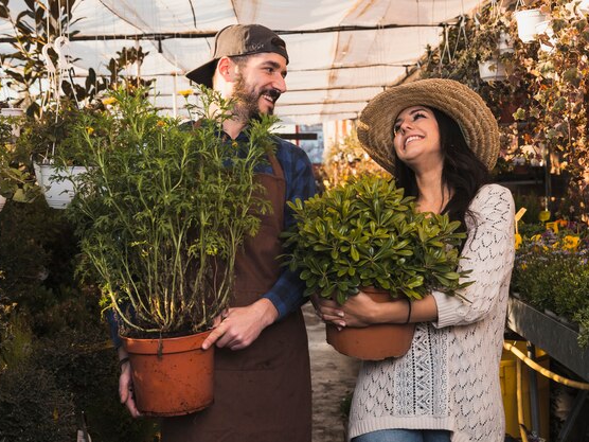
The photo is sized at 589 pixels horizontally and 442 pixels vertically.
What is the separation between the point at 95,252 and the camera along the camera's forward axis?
1.87 metres

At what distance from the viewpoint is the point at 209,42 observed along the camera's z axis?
25.6ft

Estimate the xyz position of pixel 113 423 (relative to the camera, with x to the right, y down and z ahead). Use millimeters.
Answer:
(-717, 804, 3386)

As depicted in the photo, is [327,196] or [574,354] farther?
[574,354]

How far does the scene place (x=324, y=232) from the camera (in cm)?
187

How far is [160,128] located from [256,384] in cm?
67

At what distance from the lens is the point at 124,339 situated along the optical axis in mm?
1860

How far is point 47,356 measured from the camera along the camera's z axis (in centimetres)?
306

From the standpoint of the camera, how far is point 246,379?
206 cm

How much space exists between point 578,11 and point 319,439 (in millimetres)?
2577

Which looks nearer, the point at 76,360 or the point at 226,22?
the point at 76,360

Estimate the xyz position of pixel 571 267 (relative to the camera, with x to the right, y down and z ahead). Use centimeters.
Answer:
(101, 17, 315)

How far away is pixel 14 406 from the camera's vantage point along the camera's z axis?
7.73ft

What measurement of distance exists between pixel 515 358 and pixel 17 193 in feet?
7.70

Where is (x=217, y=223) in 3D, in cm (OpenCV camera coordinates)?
(-17, 0, 184)

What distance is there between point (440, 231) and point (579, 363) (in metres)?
0.85

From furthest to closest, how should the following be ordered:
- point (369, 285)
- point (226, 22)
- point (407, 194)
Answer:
point (226, 22)
point (407, 194)
point (369, 285)

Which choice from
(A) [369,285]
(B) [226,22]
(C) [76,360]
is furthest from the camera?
(B) [226,22]

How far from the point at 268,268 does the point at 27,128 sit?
48.0 inches

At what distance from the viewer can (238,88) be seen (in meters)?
2.15

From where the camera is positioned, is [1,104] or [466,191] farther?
[1,104]

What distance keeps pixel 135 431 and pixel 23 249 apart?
37.5 inches

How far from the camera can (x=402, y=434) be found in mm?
2055
